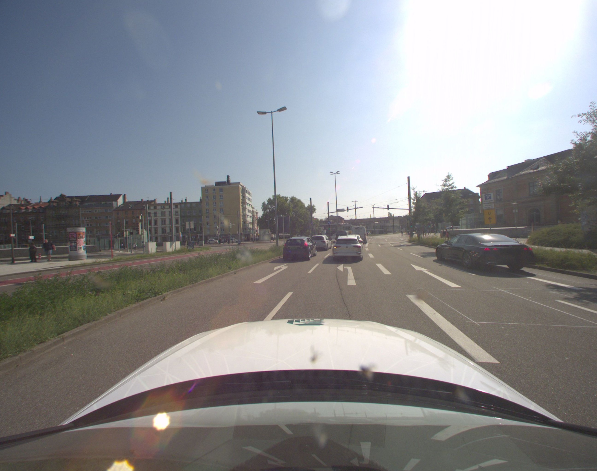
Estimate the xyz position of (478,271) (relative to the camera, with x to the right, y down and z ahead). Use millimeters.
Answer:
(6662, 1416, 8460)

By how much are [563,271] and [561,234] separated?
1065 cm

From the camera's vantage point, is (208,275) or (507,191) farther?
(507,191)

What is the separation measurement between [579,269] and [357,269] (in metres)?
7.56

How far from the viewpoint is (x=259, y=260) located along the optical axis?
12.1m

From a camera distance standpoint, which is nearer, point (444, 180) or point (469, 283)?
point (469, 283)

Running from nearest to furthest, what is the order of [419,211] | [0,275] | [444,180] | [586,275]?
[586,275], [0,275], [444,180], [419,211]

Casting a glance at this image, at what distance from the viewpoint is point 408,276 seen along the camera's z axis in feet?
25.5

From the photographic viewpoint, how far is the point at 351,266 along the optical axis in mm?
10613

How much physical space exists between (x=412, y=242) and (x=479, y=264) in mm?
24752

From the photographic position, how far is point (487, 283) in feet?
21.4

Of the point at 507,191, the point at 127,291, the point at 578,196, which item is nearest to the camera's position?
the point at 127,291

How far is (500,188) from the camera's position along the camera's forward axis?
153 ft

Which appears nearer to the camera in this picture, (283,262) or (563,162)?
(563,162)

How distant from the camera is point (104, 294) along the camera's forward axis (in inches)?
193

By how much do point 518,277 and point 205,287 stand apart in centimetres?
1010

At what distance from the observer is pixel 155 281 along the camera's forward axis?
5.81 m

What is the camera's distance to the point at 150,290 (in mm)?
5391

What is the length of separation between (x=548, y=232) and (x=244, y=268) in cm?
2146

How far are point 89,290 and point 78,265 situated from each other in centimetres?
1421

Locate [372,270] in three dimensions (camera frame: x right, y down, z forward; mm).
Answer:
(2872, 1499, 9244)

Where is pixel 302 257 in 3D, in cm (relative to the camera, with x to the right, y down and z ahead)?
(-2, 131, 1301)

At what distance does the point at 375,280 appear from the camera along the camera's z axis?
23.8ft
